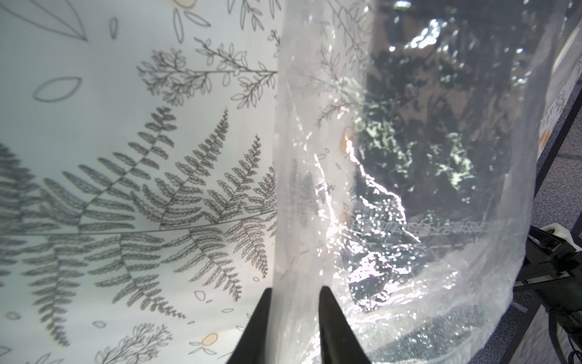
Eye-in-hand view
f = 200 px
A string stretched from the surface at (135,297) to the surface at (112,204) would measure 43 millimetres.
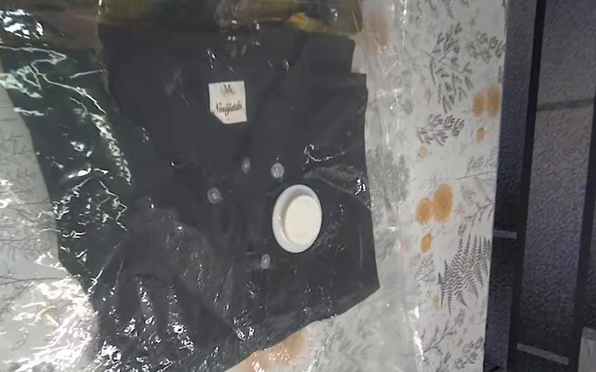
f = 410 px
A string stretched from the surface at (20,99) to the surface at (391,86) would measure 359 millimetres.
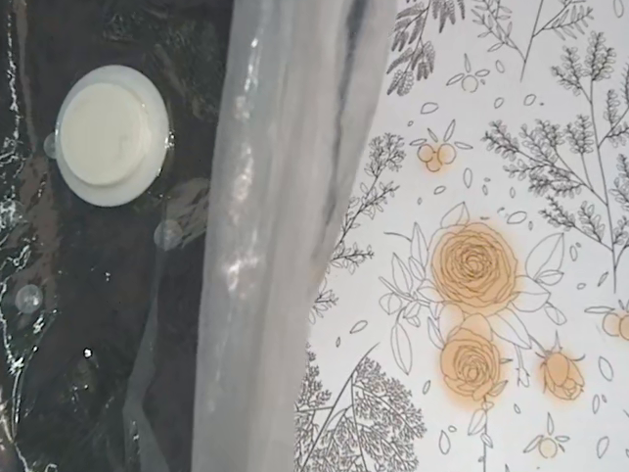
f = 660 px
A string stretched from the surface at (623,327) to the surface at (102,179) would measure 233 millimetres.
